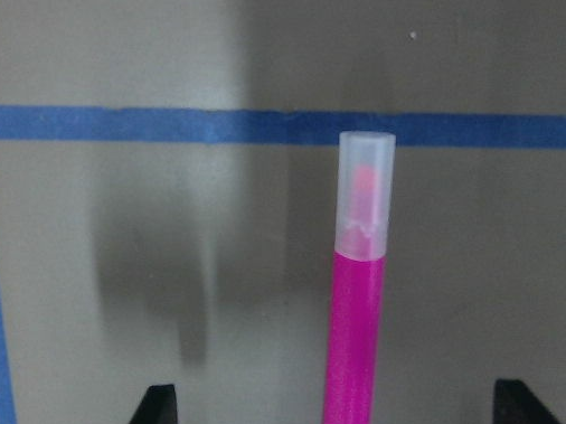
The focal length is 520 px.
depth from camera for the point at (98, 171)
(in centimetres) Approximately 15.3 cm
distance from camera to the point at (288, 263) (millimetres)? Approximately 162 mm
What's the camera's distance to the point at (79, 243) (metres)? Approximately 0.158 m
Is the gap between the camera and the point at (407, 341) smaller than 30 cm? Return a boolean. True
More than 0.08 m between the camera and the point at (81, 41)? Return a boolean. True
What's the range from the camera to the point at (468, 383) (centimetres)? Approximately 17.5 cm
